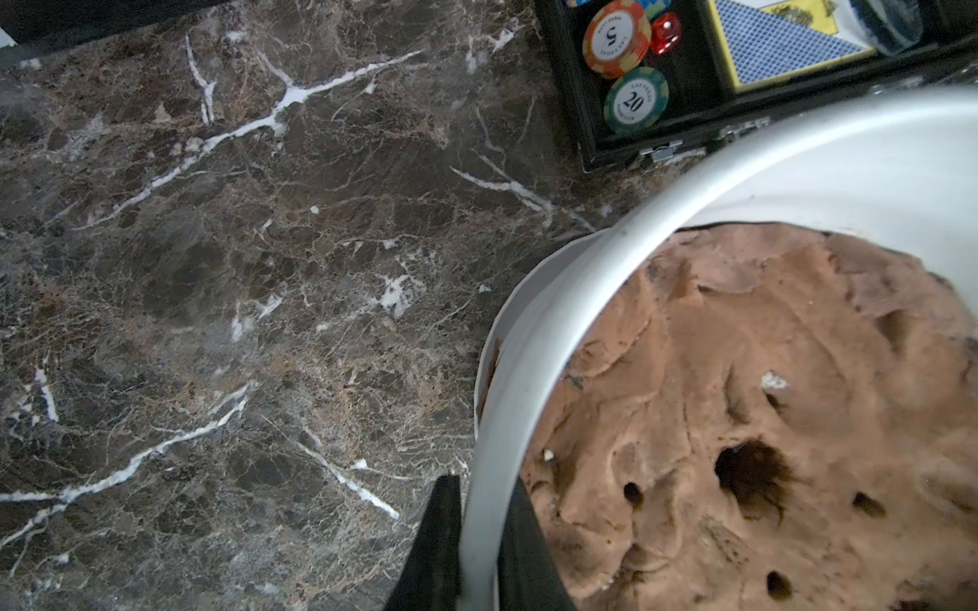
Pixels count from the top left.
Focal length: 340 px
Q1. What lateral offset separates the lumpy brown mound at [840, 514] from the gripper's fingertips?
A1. 10.9 centimetres right

